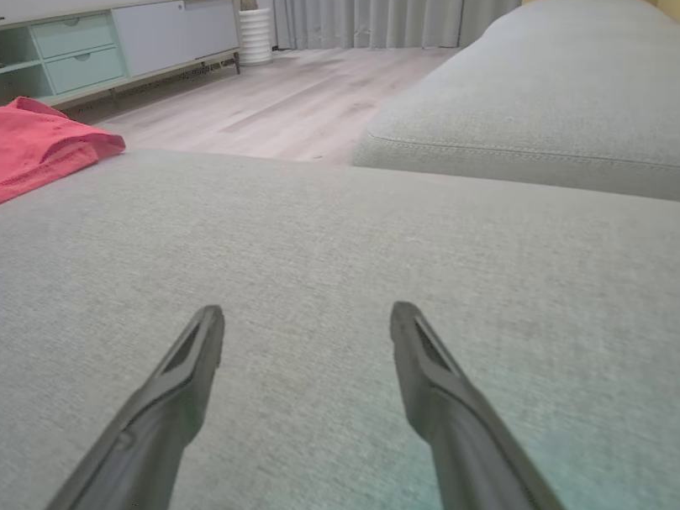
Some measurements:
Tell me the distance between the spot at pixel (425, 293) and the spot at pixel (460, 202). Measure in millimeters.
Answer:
106 mm
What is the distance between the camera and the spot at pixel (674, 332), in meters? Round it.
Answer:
0.16 m
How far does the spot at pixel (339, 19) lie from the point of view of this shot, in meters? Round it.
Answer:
3.69 m
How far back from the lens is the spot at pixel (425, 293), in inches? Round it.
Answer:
7 in
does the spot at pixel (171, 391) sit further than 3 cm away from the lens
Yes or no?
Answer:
yes
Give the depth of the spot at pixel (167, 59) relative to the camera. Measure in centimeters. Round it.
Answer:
241 cm
